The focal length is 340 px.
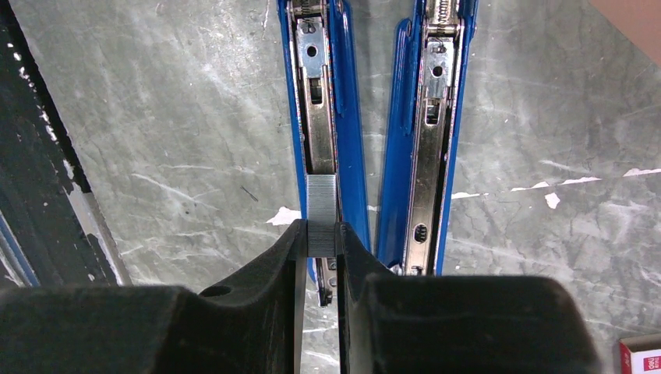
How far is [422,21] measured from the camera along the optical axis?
128mm

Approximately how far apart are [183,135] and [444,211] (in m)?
0.14

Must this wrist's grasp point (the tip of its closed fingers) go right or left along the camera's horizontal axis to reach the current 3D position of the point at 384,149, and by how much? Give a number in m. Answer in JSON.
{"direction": "right", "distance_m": 0.030}

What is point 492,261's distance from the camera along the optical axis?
0.19 metres

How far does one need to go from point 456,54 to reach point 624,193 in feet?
0.39

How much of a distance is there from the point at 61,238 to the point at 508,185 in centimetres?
26.8

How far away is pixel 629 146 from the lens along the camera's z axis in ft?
0.52

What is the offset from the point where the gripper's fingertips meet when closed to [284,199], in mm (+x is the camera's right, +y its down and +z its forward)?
(-23, -11, 39)

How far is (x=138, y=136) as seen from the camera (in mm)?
184

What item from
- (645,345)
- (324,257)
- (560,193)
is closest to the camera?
(324,257)

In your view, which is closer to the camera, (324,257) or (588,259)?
(324,257)

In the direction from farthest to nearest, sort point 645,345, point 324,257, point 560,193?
1. point 645,345
2. point 560,193
3. point 324,257

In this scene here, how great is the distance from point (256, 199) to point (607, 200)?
184 mm

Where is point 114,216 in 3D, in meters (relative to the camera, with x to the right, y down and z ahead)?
(-0.135, 0.019, 0.204)

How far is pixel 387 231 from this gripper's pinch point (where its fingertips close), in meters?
0.04

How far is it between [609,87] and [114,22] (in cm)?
23.7

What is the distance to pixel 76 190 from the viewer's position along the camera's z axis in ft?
0.66

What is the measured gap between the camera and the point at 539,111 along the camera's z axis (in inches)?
6.24

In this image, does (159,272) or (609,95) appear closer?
(609,95)

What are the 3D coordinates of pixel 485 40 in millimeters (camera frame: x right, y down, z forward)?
(67, -65, 151)

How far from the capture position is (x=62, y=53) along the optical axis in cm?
17.3

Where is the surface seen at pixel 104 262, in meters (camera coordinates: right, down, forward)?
(-0.149, 0.049, 0.215)

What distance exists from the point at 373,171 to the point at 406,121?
4.1cm

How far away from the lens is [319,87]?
137 millimetres

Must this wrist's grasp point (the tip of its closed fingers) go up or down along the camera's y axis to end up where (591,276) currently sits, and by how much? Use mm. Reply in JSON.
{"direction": "down", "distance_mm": 31}

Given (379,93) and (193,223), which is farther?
(193,223)

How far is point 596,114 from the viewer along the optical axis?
0.513ft
